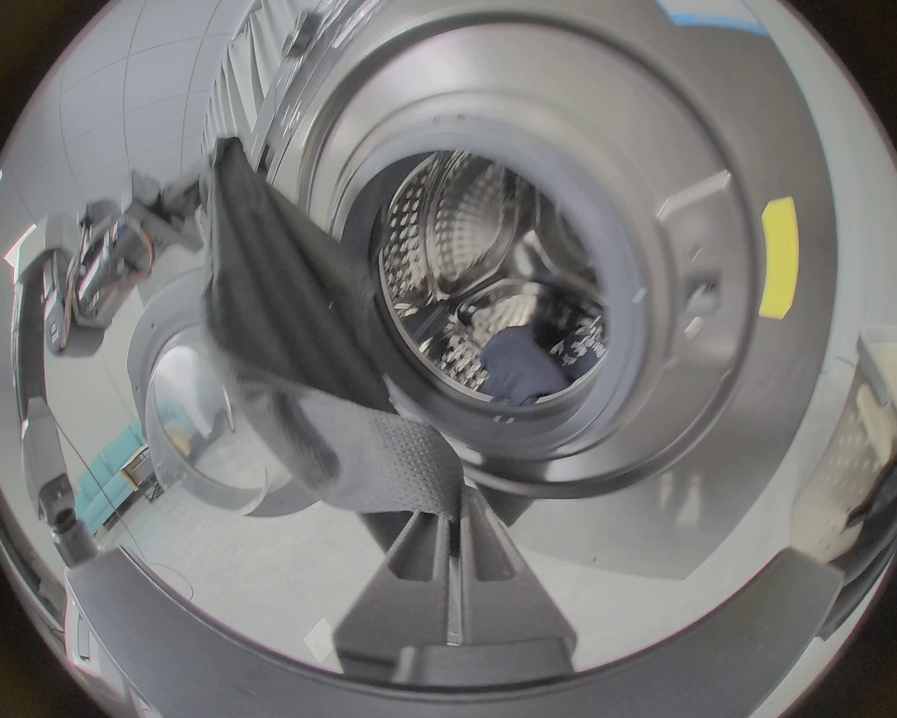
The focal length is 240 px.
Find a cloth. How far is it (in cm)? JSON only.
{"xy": [524, 375], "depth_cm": 30.2}
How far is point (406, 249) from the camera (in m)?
0.488
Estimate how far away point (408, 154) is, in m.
0.144
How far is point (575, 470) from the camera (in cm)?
21.7
